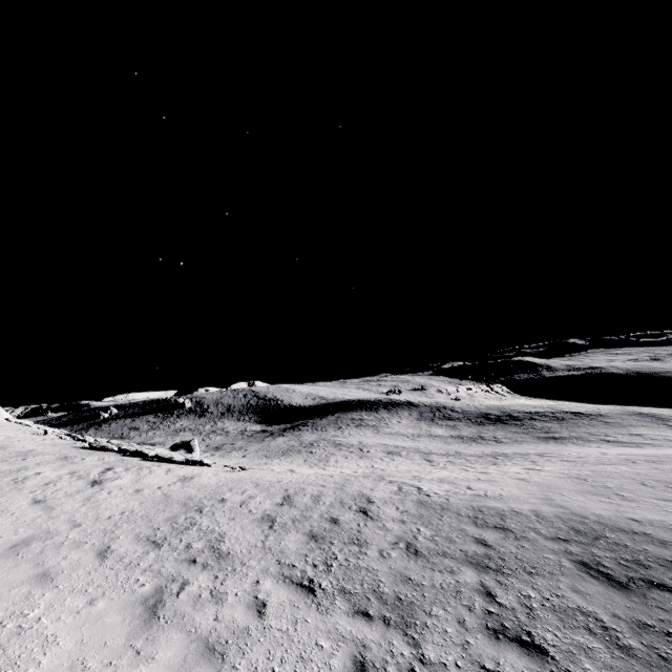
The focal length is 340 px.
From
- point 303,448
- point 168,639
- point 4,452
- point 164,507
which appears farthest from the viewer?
point 303,448

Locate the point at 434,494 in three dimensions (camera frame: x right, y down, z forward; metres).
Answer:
(3.72, 5.99, 12.73)

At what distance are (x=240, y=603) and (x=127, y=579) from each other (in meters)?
2.58

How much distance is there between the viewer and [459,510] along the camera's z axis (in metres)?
10.7

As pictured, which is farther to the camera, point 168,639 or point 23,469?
point 23,469

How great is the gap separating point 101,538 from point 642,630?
1157 centimetres

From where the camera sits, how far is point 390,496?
12219mm

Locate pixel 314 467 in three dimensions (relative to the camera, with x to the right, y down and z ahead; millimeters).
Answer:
(-1884, 11533, 29406)

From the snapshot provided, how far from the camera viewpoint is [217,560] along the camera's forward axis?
7.91 metres

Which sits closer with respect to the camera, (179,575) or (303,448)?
(179,575)

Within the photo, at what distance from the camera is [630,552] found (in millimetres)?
8055

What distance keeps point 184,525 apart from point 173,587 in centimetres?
285

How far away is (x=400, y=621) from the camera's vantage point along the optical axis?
6195 mm

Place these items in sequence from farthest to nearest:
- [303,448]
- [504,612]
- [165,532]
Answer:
[303,448] → [165,532] → [504,612]

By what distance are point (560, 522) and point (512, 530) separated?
1.57 meters

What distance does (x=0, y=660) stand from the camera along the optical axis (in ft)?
16.1

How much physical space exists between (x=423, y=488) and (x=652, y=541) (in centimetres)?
699

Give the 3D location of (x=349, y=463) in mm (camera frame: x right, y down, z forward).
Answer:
(1181, 11480, 30234)

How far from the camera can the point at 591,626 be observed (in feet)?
19.6

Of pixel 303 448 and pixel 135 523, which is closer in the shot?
pixel 135 523

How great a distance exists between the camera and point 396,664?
5.33 meters

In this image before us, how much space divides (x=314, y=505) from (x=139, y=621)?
20.4 feet

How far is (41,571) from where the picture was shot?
6.98m
